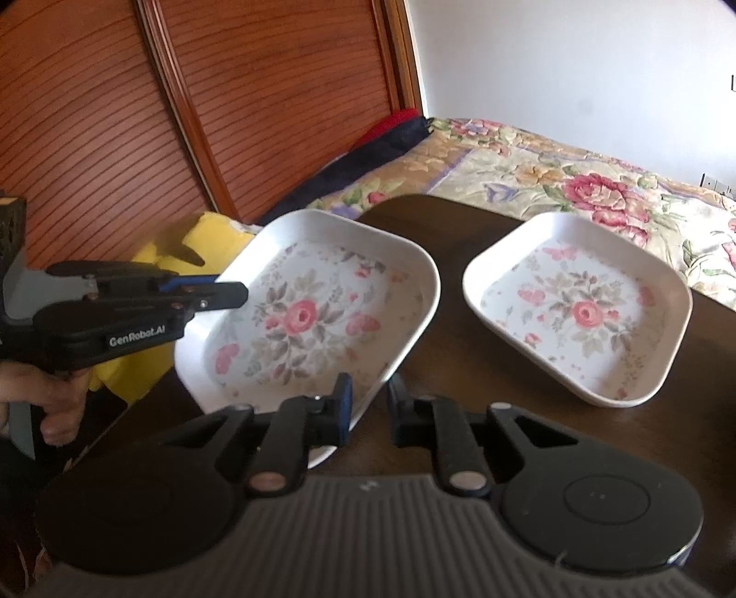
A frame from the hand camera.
depth order the surface at (581, 84) vs the surface at (617, 65) - farther = the surface at (581, 84)
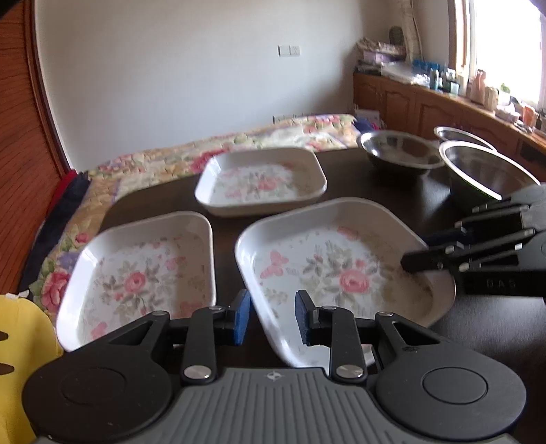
depth order the surface at (361, 167) vs the surface at (93, 72) - farther = the surface at (93, 72)
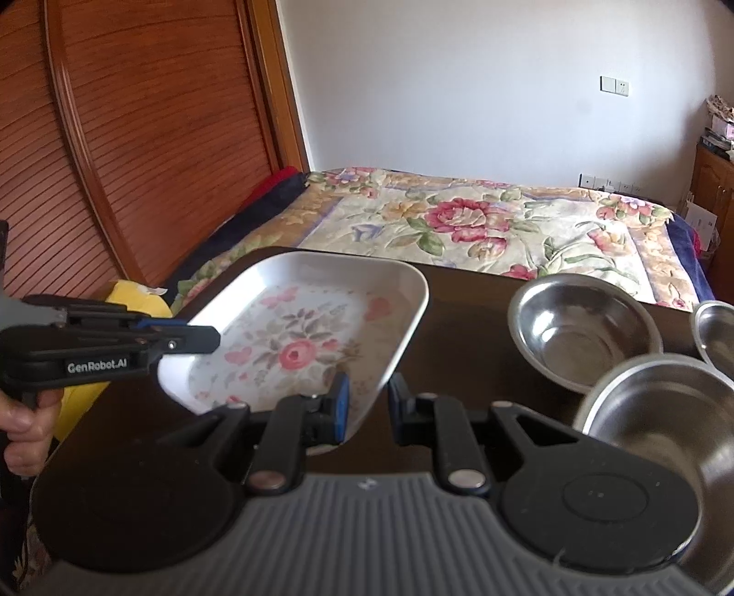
depth order the surface at (388, 112) vs the surface at (259, 130) - farther = the surface at (388, 112)
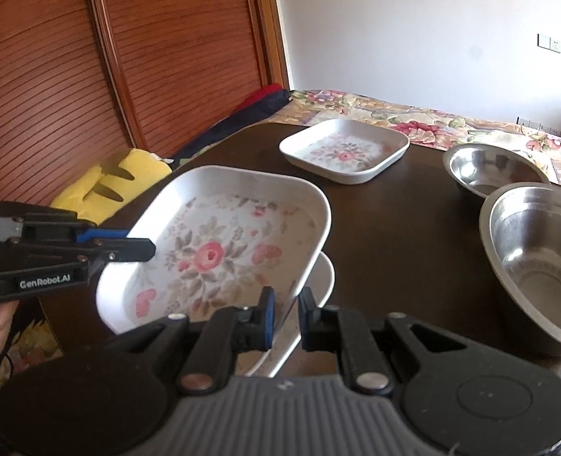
depth order the surface at (429, 87) vs the surface at (350, 160) - farther = the surface at (429, 87)
